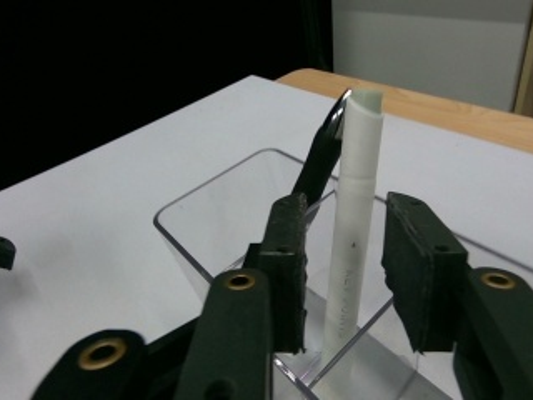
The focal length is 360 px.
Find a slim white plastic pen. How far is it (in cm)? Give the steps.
Location: (357, 160)
Edges: (335, 224), (368, 227)
Apparent span = sqrt((368 - 335)^2 + (227 - 224)^2) = 33 px
Physical span: about 1.0 cm
Distance = focal length * physical span / apparent span = 360 * 1.0 / 33 = 10.9 cm
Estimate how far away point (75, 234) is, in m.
0.307
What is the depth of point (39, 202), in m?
0.355
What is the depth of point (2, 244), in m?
0.246
